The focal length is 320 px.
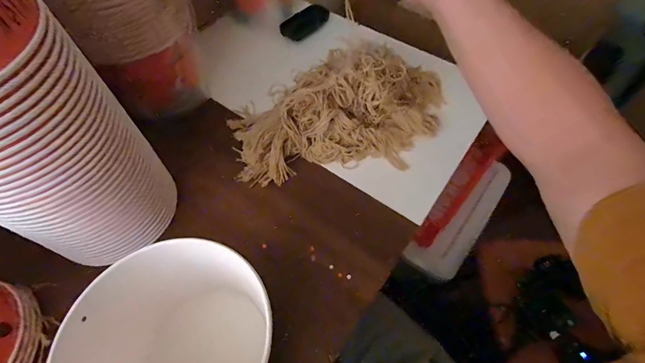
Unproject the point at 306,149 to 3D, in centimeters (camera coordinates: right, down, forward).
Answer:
(-2.5, -4.8, 49.1)

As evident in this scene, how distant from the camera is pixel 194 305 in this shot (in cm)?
34.8

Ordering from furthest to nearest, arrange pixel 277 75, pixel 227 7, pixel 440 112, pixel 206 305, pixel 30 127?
pixel 277 75 → pixel 227 7 → pixel 440 112 → pixel 206 305 → pixel 30 127

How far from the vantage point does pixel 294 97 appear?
0.48 meters

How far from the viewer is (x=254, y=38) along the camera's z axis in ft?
2.13

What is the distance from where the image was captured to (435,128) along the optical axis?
50.6 centimetres

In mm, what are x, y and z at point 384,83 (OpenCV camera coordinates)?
(91, -144, 475)

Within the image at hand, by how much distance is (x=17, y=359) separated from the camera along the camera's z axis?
33.6cm

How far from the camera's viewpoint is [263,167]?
0.48 meters

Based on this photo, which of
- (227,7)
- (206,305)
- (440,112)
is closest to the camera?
(206,305)

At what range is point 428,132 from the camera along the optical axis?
0.51 meters

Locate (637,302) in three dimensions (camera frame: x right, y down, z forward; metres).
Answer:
(0.222, 0.086, 0.227)

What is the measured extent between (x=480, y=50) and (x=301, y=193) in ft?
0.91

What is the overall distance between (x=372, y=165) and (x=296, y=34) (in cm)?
34.8

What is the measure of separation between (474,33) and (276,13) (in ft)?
1.51

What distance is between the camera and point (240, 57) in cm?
65.1

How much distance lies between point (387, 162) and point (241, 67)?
0.37 m

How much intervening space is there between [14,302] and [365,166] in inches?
17.85

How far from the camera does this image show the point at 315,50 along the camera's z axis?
67.7 cm

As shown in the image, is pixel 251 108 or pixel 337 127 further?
pixel 251 108

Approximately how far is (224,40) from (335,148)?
0.34 metres

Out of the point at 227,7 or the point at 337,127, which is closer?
the point at 337,127
